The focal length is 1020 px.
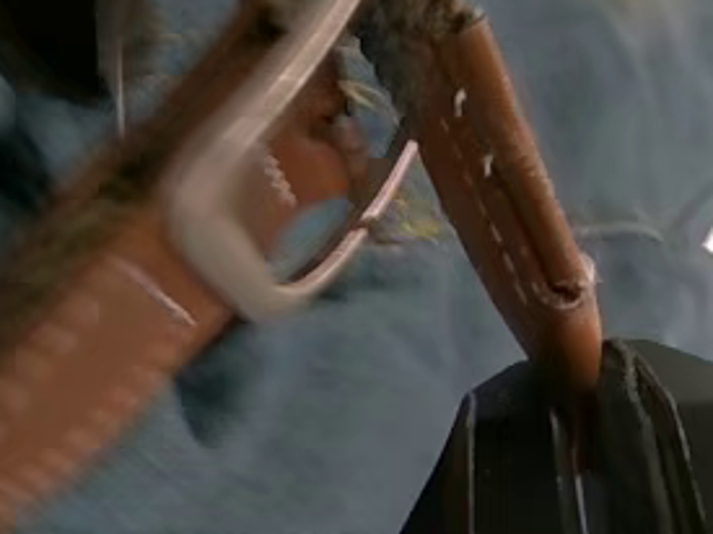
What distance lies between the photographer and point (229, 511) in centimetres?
17.5

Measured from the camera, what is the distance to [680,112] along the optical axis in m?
0.39

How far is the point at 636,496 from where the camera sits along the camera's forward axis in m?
0.07

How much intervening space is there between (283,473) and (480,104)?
0.12 m

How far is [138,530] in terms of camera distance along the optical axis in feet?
0.52

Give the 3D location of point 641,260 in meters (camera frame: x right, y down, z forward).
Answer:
(0.086, -0.003, 0.303)

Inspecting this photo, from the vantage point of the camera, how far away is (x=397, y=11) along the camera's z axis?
8.4 centimetres

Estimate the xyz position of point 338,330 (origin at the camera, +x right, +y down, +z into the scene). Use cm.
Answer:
(-0.3, 1.2, 20.2)

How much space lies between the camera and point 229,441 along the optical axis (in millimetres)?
176

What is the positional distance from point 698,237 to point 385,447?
0.22 metres

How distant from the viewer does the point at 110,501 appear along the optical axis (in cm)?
15.5

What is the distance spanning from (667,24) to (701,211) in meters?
0.07

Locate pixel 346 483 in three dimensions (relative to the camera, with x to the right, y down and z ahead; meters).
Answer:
(-0.002, 0.042, 0.199)

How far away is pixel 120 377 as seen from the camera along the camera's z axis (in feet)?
0.31

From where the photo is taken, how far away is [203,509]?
0.17 m
